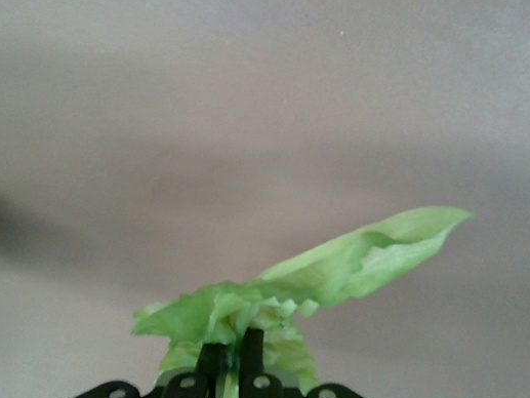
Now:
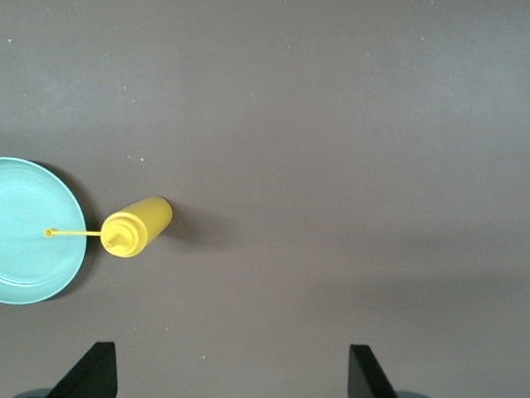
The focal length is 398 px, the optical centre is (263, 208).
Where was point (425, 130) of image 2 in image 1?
[489, 175]
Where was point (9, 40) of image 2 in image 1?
out of view
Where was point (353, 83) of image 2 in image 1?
[376, 37]
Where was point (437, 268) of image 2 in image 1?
[417, 395]
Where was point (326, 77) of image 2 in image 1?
[322, 7]
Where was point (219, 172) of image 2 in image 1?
[68, 151]
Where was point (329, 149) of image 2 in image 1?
[289, 161]
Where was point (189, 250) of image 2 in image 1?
[4, 268]
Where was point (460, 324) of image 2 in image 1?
out of view
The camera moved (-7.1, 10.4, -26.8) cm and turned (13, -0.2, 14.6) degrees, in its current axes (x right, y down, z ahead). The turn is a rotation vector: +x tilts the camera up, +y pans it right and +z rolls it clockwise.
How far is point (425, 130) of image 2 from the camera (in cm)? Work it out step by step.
In image 1: (489, 175)
Lens distortion: small
Corrected for the turn = (489, 175) rotated by (-13, 0.2, -14.6) degrees = (485, 209)
Parallax in y = 209 - 130 = 79 px
Pixels from centre = 209 - 208 = 1 px
Depth = (focal length · move down - pixels from centre · move ahead) / parallax = (398 · 10.4 - 1 · (-26.8)) / 79 = (4139.2 - (-26.8)) / 79 = 4166 / 79 = 52.7 cm
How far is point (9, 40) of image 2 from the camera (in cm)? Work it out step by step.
In image 1: out of view, so can't triangulate
Depth by eye ≈ 50.8 cm
